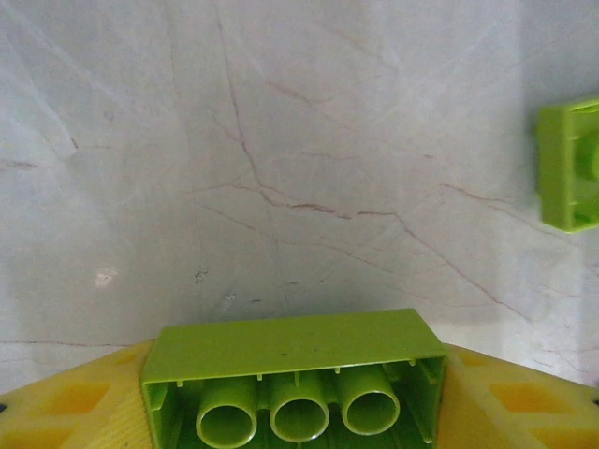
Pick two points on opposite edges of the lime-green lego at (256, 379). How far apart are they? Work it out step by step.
True size ≈ 6.4 cm
Endpoints: (140, 379), (443, 379)
Size in pixels = 443 − 140 = 303 px
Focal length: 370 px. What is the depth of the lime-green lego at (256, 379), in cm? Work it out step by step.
Distance from the camera = focal length × true size ÷ size in pixels = 370 × 6.4 ÷ 303 = 7.8 cm
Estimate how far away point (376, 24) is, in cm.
8.7
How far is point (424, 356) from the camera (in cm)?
7.8
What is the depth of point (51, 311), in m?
0.098
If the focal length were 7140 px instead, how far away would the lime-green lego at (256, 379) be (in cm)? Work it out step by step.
Distance from the camera = focal length × true size ÷ size in pixels = 7140 × 6.4 ÷ 303 = 150.8 cm
